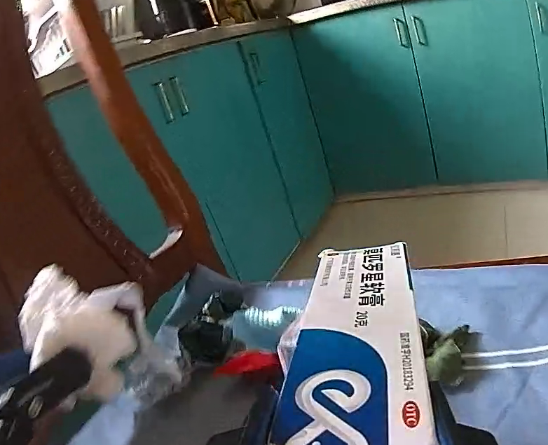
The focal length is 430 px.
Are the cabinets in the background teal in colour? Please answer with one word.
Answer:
Yes
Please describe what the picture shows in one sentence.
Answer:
The picture shows a white and blue box held in front of a blue surface with assorted crumpled items, with a brown wooden chair on the left and teal kitchen cabinets in the background.
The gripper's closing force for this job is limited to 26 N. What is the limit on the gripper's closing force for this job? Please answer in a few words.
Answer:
26 N
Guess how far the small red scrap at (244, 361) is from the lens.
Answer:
0.342m.
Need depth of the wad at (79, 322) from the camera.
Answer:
0.173m.
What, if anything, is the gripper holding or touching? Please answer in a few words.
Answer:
A white and blue medicine box
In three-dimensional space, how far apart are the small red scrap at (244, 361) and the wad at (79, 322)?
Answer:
My estimate is 0.193m.
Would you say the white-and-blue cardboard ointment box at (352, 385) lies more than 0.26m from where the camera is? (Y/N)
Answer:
N
